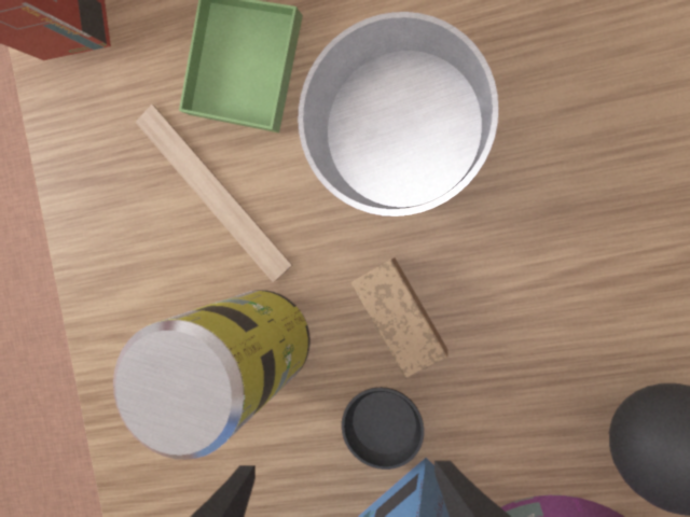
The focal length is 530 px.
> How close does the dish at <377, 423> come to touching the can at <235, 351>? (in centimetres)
4
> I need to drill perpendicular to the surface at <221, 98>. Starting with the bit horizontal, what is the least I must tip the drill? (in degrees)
90
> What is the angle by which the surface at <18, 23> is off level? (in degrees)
90
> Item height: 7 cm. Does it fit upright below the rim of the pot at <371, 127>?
No
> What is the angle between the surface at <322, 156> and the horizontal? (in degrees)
85
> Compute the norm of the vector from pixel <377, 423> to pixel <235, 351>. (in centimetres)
14
